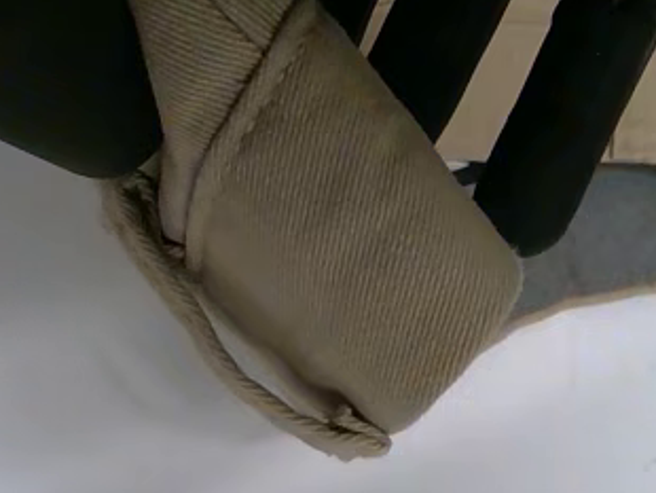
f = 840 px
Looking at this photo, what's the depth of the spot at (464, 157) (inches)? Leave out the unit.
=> 9
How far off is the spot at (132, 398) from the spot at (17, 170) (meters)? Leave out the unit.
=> 0.06
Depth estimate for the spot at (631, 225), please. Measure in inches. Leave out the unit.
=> 10
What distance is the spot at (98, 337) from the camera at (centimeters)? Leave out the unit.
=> 19
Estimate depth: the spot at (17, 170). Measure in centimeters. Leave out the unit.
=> 18
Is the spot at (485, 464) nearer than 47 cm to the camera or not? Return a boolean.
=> True
